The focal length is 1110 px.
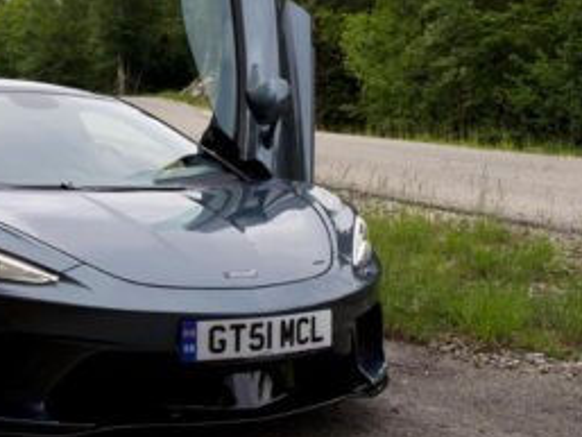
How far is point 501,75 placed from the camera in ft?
97.6

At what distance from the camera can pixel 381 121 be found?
3673cm

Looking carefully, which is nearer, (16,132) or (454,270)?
(16,132)

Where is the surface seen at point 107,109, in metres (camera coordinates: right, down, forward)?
(-0.78, -0.46, 4.64)

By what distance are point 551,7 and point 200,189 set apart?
26045 millimetres

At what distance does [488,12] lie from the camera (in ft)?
96.1

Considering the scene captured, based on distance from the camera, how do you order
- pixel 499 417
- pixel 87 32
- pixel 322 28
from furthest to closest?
1. pixel 87 32
2. pixel 322 28
3. pixel 499 417

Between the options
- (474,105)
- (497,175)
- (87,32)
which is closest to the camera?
(497,175)

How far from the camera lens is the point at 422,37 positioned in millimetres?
31828

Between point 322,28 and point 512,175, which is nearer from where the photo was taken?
point 512,175

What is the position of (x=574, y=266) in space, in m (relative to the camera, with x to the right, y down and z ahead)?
(1.64, 0.27, 6.61)

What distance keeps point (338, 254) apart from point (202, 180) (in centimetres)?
78

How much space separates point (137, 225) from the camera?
11.6 feet

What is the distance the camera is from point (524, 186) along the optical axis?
10.5m

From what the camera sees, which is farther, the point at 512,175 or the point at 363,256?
the point at 512,175

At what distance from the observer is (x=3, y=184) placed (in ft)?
12.4

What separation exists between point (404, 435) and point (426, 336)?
1476mm

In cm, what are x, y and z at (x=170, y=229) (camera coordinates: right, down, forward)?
(-39, 4, 356)

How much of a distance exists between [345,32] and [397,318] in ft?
117

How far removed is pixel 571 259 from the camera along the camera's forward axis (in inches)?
270

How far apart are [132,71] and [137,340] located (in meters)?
60.1

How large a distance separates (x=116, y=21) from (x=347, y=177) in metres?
52.1

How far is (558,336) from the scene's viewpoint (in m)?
5.12
